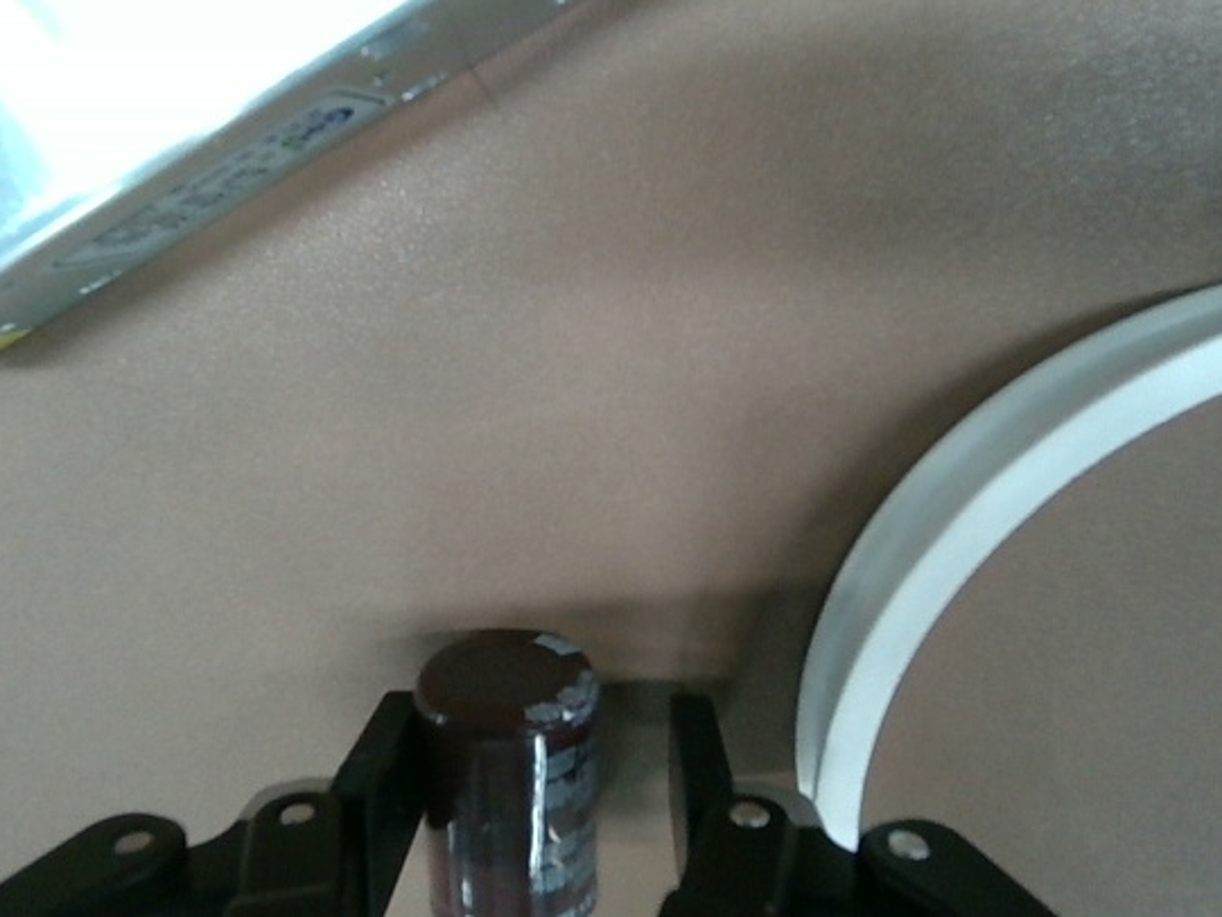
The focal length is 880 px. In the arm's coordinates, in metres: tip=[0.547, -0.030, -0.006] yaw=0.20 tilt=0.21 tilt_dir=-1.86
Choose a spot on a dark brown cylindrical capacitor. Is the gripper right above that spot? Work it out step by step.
Dark brown cylindrical capacitor: pixel (504, 696)
Going straight down, the gripper lands at: (544, 772)
Gap right in the picture ≈ -0.003 m
Gap up in the picture ≈ 0.027 m
Picture right, in the arm's axes = (cos(yaw), sin(yaw)) = (cos(0.20), sin(0.20)) = (0.980, 0.199)
Picture up, in the arm's axes = (-sin(yaw), cos(yaw)) = (-0.199, 0.980)
Move = gap right * picture right + gap up * picture up = -0.003 * (0.980, 0.199) + 0.027 * (-0.199, 0.980) = (-0.008, 0.026) m
New position = tip + move = (0.547, -0.030) + (-0.008, 0.026) = (0.539, -0.004) m
Distance to move = sqrt((-0.008)^2 + 0.026^2) = 0.027 m
Lined up (within 0.02 m)? 0.027 >= 0.02, so no
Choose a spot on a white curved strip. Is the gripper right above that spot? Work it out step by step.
White curved strip: pixel (1191, 351)
Going straight down, the gripper lands at: (544, 772)
Gap right in the picture ≈ 0.089 m
Gap up in the picture ≈ 0.084 m
Picture right, in the arm's axes = (cos(yaw), sin(yaw)) = (cos(0.20), sin(0.20)) = (0.980, 0.199)
Picture up, in the arm's axes = (-sin(yaw), cos(yaw)) = (-0.199, 0.980)
Move = gap right * picture right + gap up * picture up = 0.089 * (0.980, 0.199) + 0.084 * (-0.199, 0.980) = (0.071, 0.100) m
New position = tip + move = (0.547, -0.030) + (0.071, 0.100) = (0.618, 0.070) m
Distance to move = sqrt(0.071^2 + 0.100^2) = 0.123 m
Lined up (within 0.02 m)? 0.123 >= 0.02, so no
